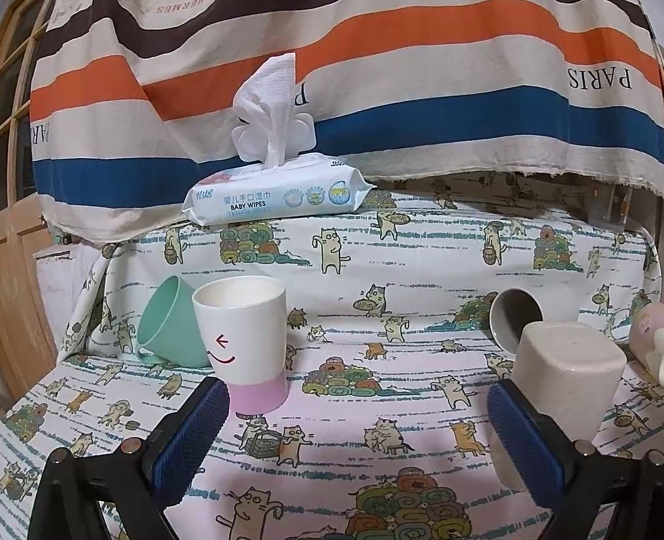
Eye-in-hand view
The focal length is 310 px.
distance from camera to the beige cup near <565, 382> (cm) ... 11.7
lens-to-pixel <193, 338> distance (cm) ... 29.1
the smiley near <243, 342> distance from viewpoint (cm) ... 21.6
